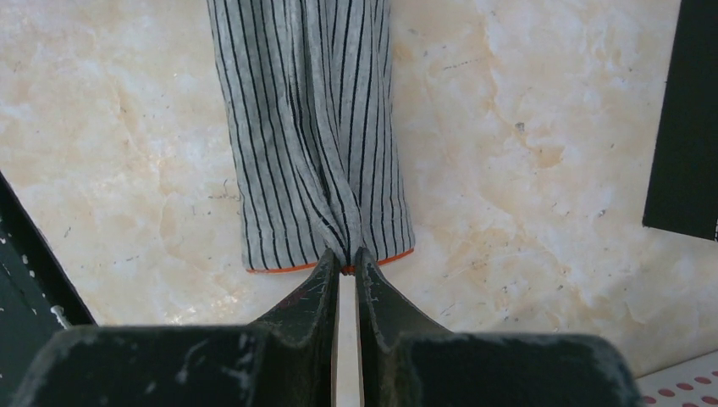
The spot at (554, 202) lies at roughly 234 millimeters from the camera.
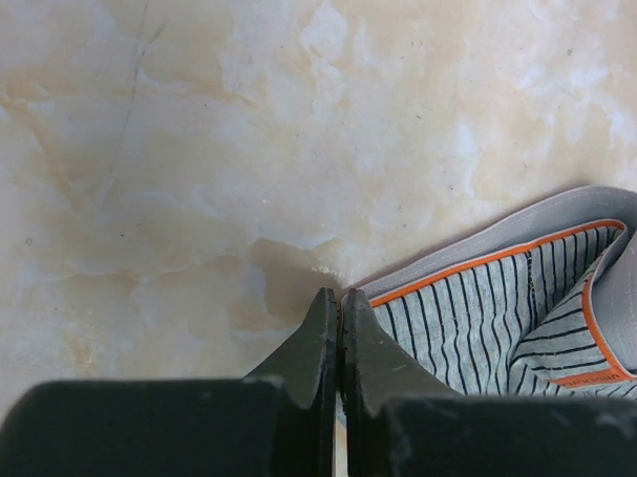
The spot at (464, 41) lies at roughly 163 millimeters from the camera.
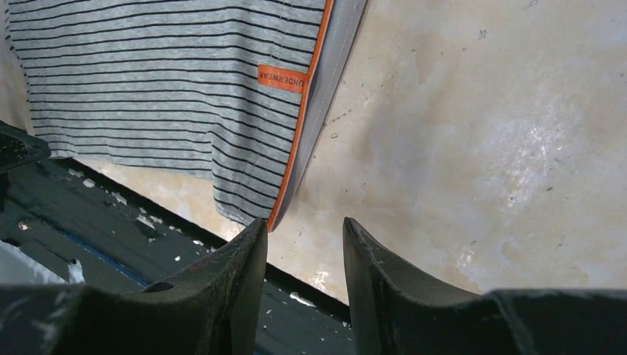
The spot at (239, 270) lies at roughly 88 millimeters from the camera.
